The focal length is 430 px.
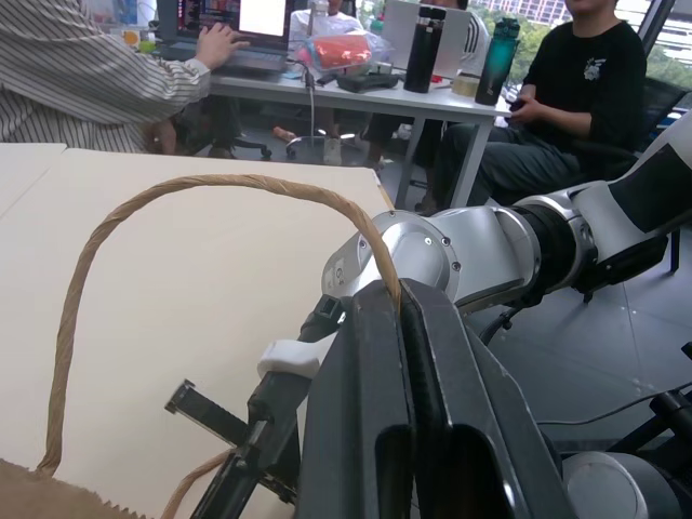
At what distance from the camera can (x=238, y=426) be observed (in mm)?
175

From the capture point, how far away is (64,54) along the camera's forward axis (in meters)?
0.74

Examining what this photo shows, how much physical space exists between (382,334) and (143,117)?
0.96 meters

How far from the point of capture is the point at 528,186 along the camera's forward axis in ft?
4.21

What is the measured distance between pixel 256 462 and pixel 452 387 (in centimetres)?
11.8

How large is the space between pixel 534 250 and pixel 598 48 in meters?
1.27

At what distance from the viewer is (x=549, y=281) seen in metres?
0.28

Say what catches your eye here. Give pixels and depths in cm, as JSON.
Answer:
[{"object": "desk", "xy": [357, 97], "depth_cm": 100.1}]

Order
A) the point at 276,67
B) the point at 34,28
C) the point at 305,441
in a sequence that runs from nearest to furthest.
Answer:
the point at 305,441 → the point at 34,28 → the point at 276,67

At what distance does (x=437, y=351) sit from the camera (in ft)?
0.22

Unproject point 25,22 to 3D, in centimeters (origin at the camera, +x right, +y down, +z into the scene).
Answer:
(-53.4, -40.2, 69.9)

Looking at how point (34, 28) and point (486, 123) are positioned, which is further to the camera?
point (486, 123)

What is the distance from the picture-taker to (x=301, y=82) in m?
1.00

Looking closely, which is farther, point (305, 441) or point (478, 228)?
point (478, 228)

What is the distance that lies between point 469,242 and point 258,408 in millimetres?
149

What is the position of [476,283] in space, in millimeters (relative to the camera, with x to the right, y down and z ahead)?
(74, 13, 236)

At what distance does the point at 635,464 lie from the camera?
34.1 cm

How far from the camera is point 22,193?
473 millimetres
